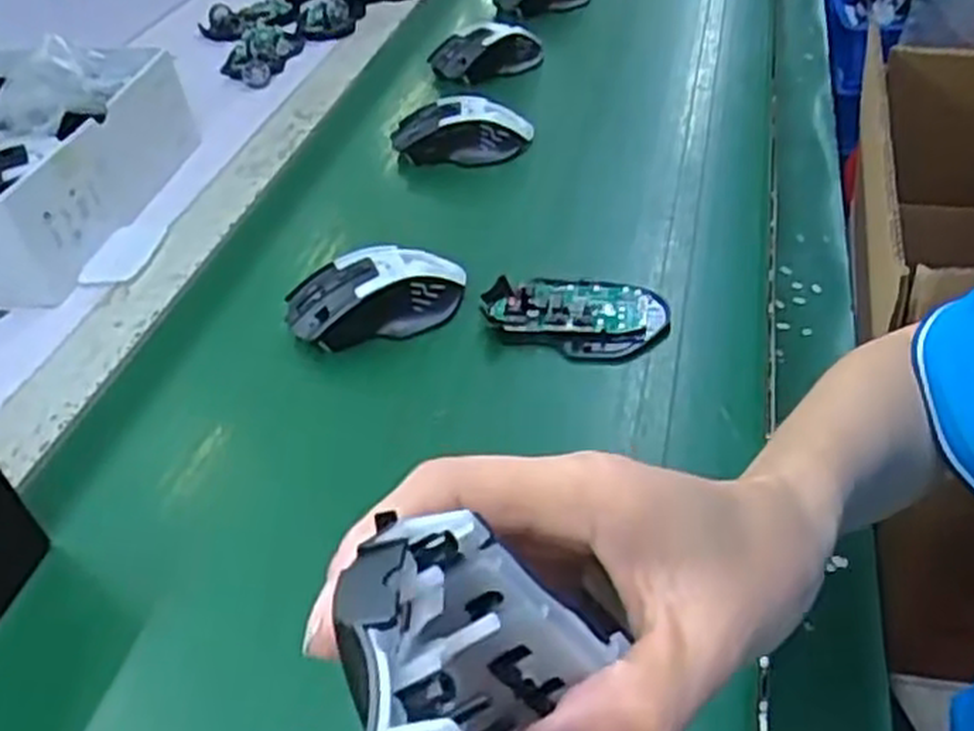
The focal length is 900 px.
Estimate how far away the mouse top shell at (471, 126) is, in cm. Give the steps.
Edge pixels: (391, 133), (533, 139)
True size: about 11.4 cm
Size in pixels = sqrt((533 - 391)^2 + (139 - 133)^2) = 142 px
Depth = focal length * true size / size in pixels = 900 * 11.4 / 142 = 72.3 cm
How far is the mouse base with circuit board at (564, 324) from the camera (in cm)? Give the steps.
Edge pixels: (480, 310), (670, 329)
True size: about 11.8 cm
Size in pixels = sqrt((670 - 480)^2 + (329 - 310)^2) = 191 px
Depth = focal length * true size / size in pixels = 900 * 11.8 / 191 = 55.6 cm
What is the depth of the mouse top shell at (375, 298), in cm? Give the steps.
Edge pixels: (285, 312), (466, 279)
True size: about 11.6 cm
Size in pixels = sqrt((466 - 285)^2 + (312 - 279)^2) = 184 px
Depth = focal length * true size / size in pixels = 900 * 11.6 / 184 = 56.7 cm
